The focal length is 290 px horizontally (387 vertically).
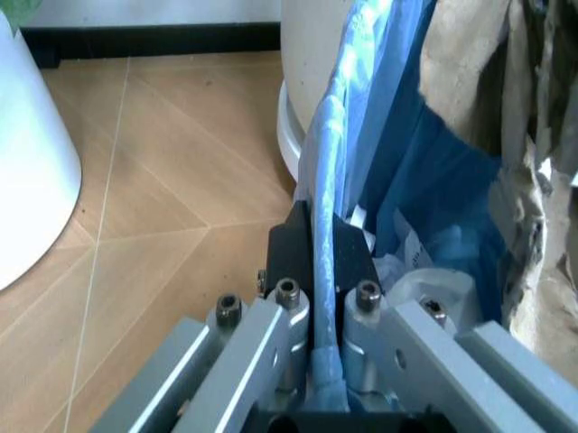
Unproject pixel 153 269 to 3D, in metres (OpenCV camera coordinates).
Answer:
(-0.230, 0.068, 0.504)

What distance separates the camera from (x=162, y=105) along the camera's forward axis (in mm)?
692

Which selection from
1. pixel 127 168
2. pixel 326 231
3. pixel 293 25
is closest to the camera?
pixel 326 231

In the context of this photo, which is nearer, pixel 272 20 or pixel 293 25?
pixel 293 25

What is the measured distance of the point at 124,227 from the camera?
0.535m

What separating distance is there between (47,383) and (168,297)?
0.585 ft

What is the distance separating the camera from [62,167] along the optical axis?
1.646ft

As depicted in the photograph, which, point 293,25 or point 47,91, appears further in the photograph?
point 47,91

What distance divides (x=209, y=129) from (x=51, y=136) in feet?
0.953

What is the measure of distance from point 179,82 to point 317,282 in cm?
74.5

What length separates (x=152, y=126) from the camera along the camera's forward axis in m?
0.658

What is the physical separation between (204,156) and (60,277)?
30.5 centimetres

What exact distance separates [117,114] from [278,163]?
1.254ft

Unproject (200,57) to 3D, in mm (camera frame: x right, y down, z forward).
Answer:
(-234, -324, 785)

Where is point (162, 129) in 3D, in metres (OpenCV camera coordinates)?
(-0.282, -0.148, 0.657)

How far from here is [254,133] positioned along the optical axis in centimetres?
67.6

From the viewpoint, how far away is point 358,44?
12.3 cm

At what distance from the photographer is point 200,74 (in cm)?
75.3

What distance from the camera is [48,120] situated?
1.540 ft

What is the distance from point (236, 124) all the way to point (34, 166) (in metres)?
0.375

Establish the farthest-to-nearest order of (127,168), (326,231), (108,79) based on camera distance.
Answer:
(108,79) → (127,168) → (326,231)

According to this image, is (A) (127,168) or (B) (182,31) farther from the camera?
(B) (182,31)

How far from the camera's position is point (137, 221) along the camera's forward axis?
1.781 feet
